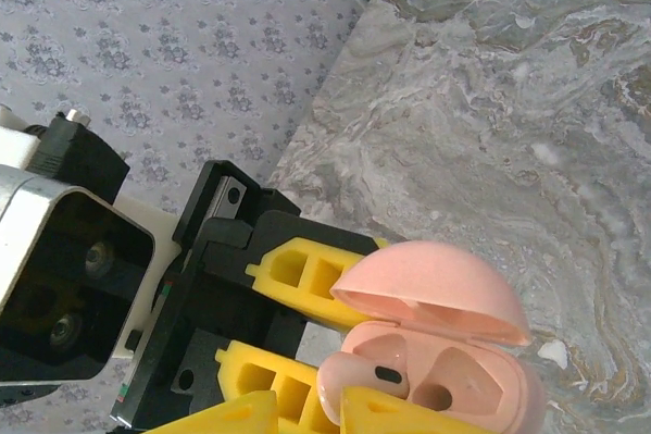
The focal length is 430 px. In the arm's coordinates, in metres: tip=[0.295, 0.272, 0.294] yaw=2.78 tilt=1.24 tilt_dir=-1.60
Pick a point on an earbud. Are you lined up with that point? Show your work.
Earbud: at (342, 369)
Where the gripper would land if lowered vertically: (326, 413)
Gap right in the image ≈ 0.005 m
Gap up in the image ≈ 0.009 m
Image right, in the arm's axes = (cos(yaw), sin(yaw)) = (cos(2.78), sin(2.78)) = (-0.935, 0.354)
Image up, in the arm's axes = (-sin(yaw), cos(yaw)) = (-0.354, -0.935)
Move = gap right · image right + gap up · image up = 0.005 · (-0.935, 0.354) + 0.009 · (-0.354, -0.935) = (-0.008, -0.007) m
Goal = tip + move = (0.295, 0.272) + (-0.008, -0.007) = (0.287, 0.265) m
Length of the move = √((-0.008)² + (-0.007)²) = 0.011 m
Lined up (within 0.02 m)? 0.011 < 0.02, so yes
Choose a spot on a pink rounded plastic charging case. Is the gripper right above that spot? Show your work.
Pink rounded plastic charging case: at (441, 304)
Where the gripper would land if lowered vertically: (326, 413)
Gap right in the image ≈ 0.034 m
Gap up in the image ≈ 0.015 m
Image right, in the arm's axes = (cos(yaw), sin(yaw)) = (cos(2.78), sin(2.78)) = (-0.935, 0.354)
Image up, in the arm's axes = (-sin(yaw), cos(yaw)) = (-0.354, -0.935)
Move = gap right · image right + gap up · image up = 0.034 · (-0.935, 0.354) + 0.015 · (-0.354, -0.935) = (-0.037, -0.002) m
Goal = tip + move = (0.295, 0.272) + (-0.037, -0.002) = (0.258, 0.270) m
Length of the move = √((-0.037)² + (-0.002)²) = 0.037 m
Lined up (within 0.02 m)? 0.037 ≥ 0.02, so no
